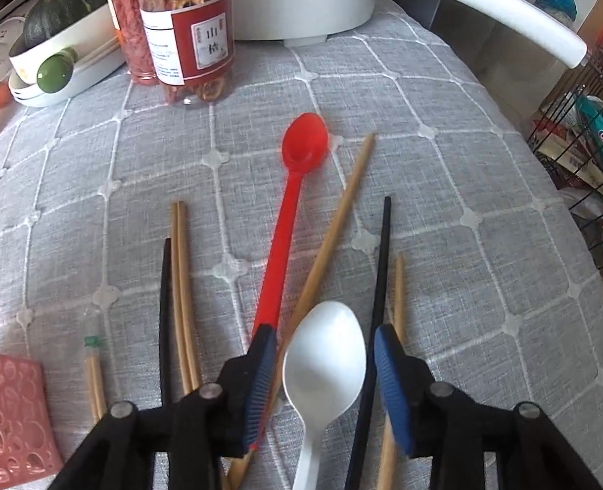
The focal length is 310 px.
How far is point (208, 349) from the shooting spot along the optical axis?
5.19 inches

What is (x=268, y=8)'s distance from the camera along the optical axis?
0.599 ft

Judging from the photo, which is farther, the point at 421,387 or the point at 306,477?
the point at 306,477

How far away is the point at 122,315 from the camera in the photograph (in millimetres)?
134

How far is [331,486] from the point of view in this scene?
0.350 feet

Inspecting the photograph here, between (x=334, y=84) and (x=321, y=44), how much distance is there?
2.47 inches

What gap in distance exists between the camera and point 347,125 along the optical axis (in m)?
0.19

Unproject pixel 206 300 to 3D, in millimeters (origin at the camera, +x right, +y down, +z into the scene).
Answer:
(-46, 26, 141)

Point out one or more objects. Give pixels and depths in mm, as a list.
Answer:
- white spoon [324,392]: 120 mm
- red spoon [287,223]: 153 mm

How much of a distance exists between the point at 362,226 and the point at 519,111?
105.0 centimetres

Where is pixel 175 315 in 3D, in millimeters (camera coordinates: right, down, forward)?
(-60, 32, 133)

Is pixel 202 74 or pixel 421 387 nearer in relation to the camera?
pixel 421 387

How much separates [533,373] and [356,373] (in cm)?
11.3

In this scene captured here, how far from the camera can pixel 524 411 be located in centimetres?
5.7

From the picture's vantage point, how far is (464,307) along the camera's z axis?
14.5 cm

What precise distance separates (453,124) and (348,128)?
85 millimetres

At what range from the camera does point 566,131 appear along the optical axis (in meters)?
0.27

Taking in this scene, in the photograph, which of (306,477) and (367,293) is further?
(367,293)
